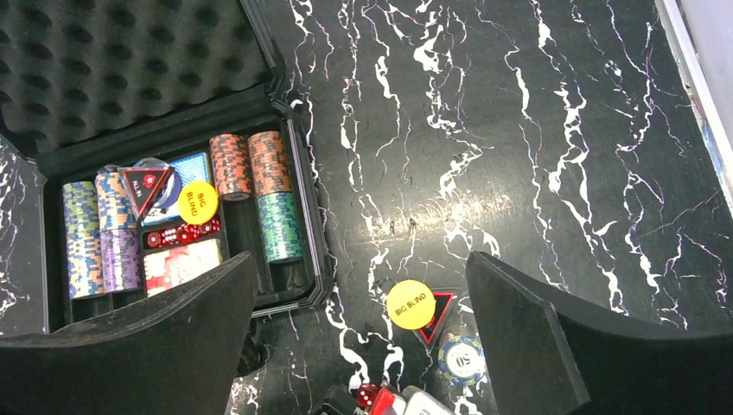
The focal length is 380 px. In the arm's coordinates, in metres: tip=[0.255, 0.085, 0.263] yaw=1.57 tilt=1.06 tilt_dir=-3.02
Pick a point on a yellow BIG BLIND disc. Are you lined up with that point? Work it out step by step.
Yellow BIG BLIND disc: pixel (411, 298)
Going straight down, the gripper lands at: (409, 269)
Error right in the picture ≈ 0.002 m
Error up in the picture ≈ -0.029 m
Picture right, in the arm's axes = (cos(yaw), sin(yaw)) = (cos(1.57), sin(1.57)) = (0.001, 1.000)
Picture up, in the arm's axes = (-sin(yaw), cos(yaw)) = (-1.000, 0.001)
Move = error right × picture right + error up × picture up = 0.002 × (0.001, 1.000) + (-0.029) × (-1.000, 0.001) = (0.029, 0.002) m
Goal = tip + move = (0.255, 0.085) + (0.029, 0.002) = (0.284, 0.087) m
Length of the move = √(0.029² + 0.002²) = 0.029 m
Lined up (within 0.02 m)? 0.029 ≥ 0.02, so no
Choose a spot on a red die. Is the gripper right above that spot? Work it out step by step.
Red die: pixel (367, 391)
Going straight down, the gripper lands at: (409, 269)
Error right in the picture ≈ -0.043 m
Error up in the picture ≈ -0.118 m
Picture right, in the arm's axes = (cos(yaw), sin(yaw)) = (cos(1.57), sin(1.57)) = (0.001, 1.000)
Picture up, in the arm's axes = (-sin(yaw), cos(yaw)) = (-1.000, 0.001)
Move = error right × picture right + error up × picture up = -0.043 × (0.001, 1.000) + (-0.118) × (-1.000, 0.001) = (0.118, -0.043) m
Goal = tip + move = (0.255, 0.085) + (0.118, -0.043) = (0.373, 0.042) m
Length of the move = √(0.118² + (-0.043)²) = 0.126 m
Lined up (within 0.02 m)? 0.126 ≥ 0.02, so no
